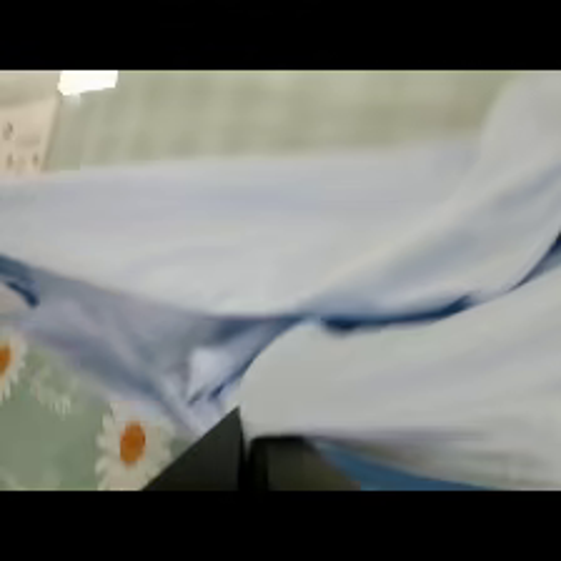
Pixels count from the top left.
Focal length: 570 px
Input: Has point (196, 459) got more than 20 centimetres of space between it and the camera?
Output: No.
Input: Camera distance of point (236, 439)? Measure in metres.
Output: Around 0.163 metres.
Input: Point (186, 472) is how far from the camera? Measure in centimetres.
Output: Around 13.9 centimetres.
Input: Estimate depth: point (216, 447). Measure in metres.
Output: Around 0.157 metres.
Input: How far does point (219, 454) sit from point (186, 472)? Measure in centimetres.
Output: Around 1.4 centimetres.
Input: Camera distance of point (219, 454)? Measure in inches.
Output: Around 6.0 inches.
